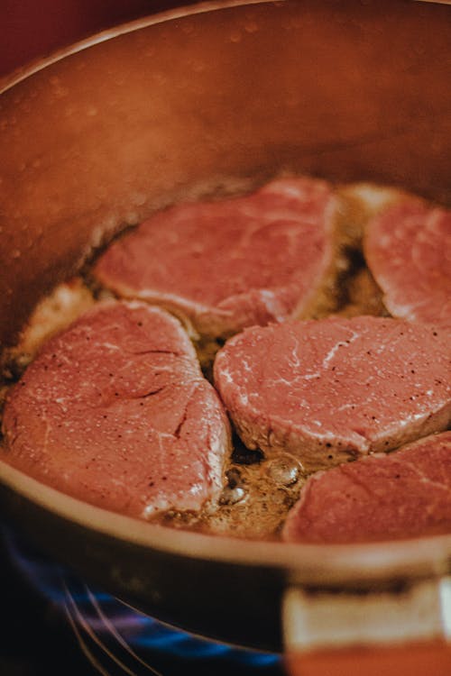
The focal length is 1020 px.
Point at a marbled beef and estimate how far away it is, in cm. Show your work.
Location: (230, 258)
Edge pixels: (100, 281), (333, 238)
Size in pixels = √((333 - 100)² + (281 - 238)²) = 237 px
Actual size ≈ 9.5 cm
Distance from the camera = focal length × actual size / size in pixels = 1020 × 9.5 / 237 = 40.9 cm
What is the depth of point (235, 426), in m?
0.360
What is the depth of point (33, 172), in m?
0.394
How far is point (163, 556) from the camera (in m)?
0.268
